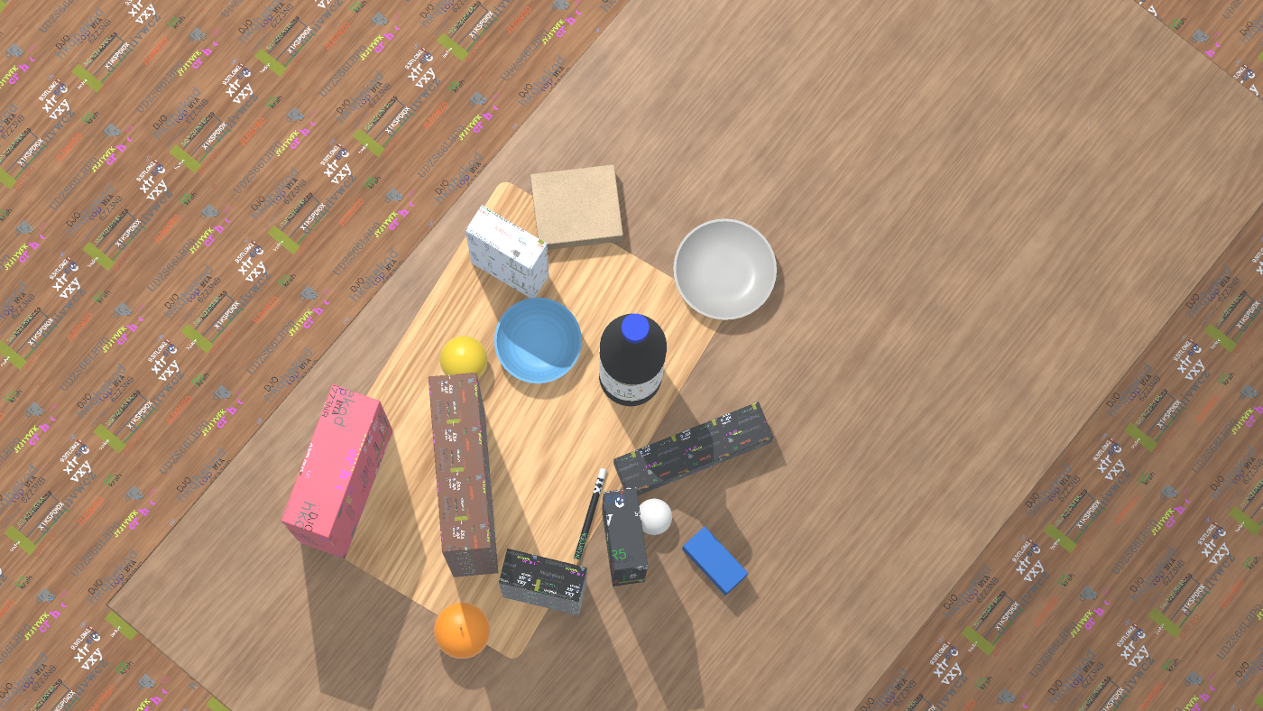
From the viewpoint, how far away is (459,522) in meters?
2.971

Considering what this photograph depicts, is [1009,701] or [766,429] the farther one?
[1009,701]

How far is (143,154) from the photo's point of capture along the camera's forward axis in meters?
4.064

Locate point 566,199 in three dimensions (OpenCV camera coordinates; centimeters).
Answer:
(-7.7, -18.7, 327.8)

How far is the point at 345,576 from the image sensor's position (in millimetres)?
3224

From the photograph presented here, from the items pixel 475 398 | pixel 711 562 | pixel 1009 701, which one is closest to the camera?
pixel 475 398

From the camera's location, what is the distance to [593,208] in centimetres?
327.6

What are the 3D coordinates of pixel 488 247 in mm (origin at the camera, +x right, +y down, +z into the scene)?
(-164, -124, 3140)

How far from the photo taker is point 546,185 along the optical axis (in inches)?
129.16

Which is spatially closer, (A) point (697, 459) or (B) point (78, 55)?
(A) point (697, 459)

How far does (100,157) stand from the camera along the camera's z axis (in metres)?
4.062

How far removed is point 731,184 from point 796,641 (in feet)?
1.830

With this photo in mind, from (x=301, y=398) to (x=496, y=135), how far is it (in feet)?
3.022

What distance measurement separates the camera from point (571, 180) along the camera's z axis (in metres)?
3.282

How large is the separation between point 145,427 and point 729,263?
1.101 metres

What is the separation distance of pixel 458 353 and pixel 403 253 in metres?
0.851

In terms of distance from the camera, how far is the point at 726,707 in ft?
10.513

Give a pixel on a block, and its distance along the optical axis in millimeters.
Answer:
(714, 560), 3201 millimeters
